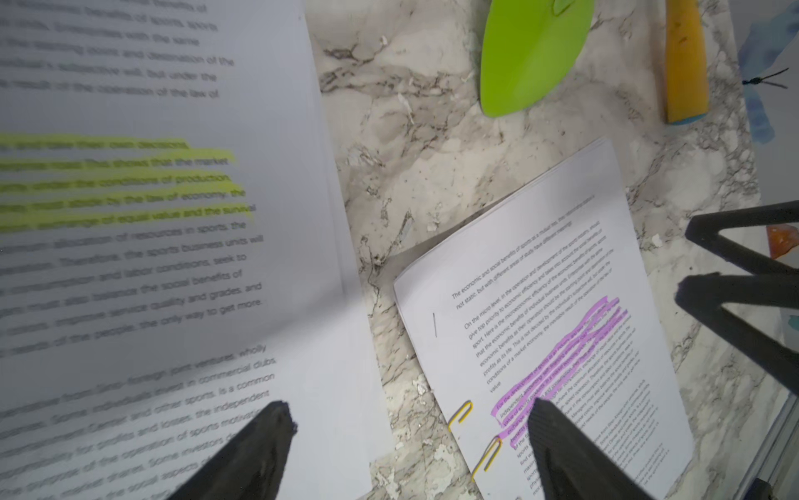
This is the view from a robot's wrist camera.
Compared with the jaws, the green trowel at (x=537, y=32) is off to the right.
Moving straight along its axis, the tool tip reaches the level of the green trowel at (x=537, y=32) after 13.8 cm.
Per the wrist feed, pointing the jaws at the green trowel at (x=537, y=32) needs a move up.
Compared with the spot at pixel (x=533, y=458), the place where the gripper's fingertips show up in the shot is higher.
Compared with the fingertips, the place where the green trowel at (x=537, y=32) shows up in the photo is higher.
